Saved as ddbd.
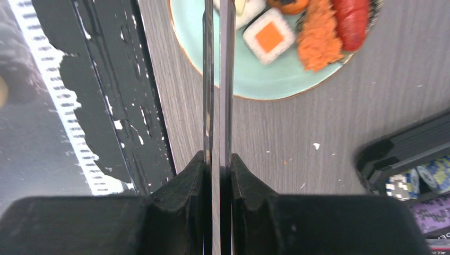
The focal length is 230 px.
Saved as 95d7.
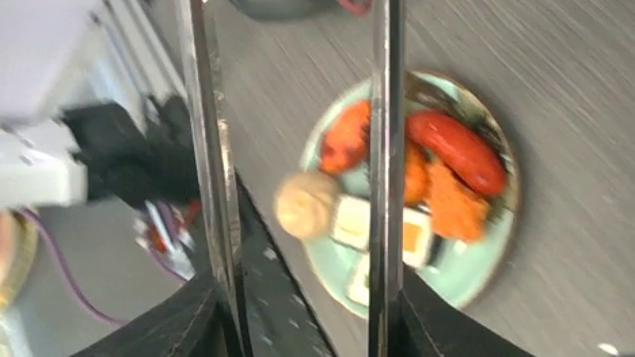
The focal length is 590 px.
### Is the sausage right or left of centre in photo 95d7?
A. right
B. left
A. right

